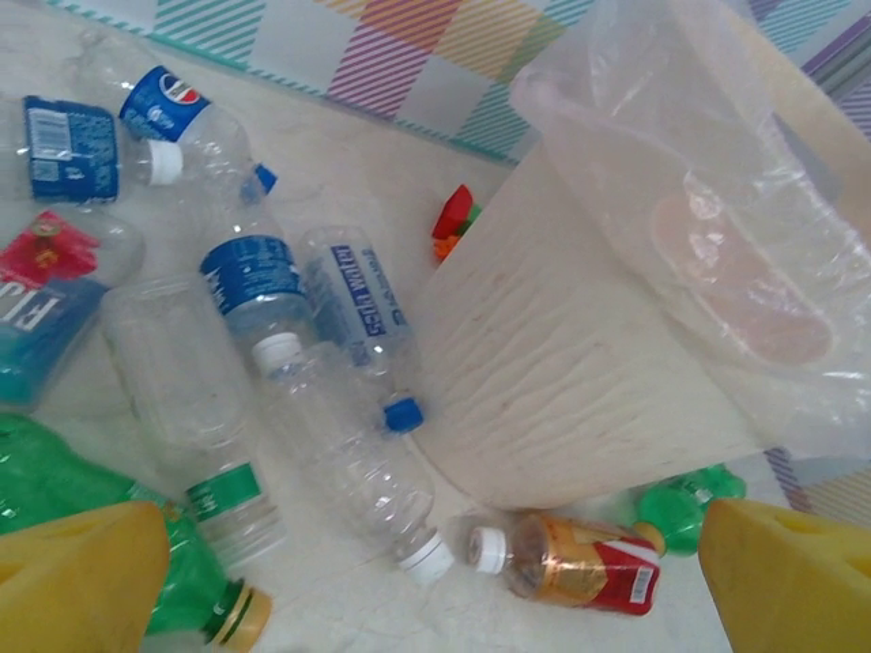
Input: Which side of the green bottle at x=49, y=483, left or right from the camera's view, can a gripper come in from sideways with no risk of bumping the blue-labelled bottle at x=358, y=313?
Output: left
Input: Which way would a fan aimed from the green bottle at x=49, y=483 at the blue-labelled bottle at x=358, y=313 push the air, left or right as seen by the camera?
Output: right
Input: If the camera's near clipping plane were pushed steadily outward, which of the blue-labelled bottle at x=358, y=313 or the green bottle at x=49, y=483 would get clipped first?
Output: the green bottle
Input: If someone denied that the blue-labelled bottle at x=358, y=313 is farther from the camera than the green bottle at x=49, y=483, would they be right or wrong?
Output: wrong
